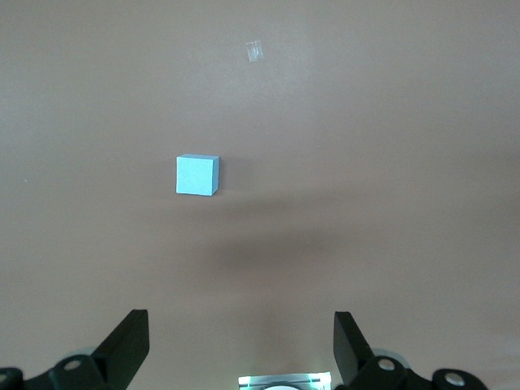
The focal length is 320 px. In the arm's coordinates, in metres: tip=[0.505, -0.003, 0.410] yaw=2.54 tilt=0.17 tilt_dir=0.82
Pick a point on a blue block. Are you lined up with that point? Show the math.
Blue block: pixel (197, 170)
Spot straight below the gripper: (262, 175)
Offset right in the image: about -0.102 m
Offset up in the image: about 0.020 m
Image right, in the arm's axes = (cos(yaw), sin(yaw)) = (cos(2.54), sin(2.54)) = (-0.824, 0.566)
Image up, in the arm's axes = (-sin(yaw), cos(yaw)) = (-0.566, -0.824)
Move = offset right * image right + offset up * image up = -0.102 * (-0.824, 0.566) + 0.020 * (-0.566, -0.824) = (0.073, -0.074) m
New position = tip + move = (0.505, -0.003) + (0.073, -0.074) = (0.578, -0.077) m
Length of the move = sqrt(0.073^2 + (-0.074)^2) = 0.104 m
Lined up (within 0.02 m)? 0.104 >= 0.02, so no
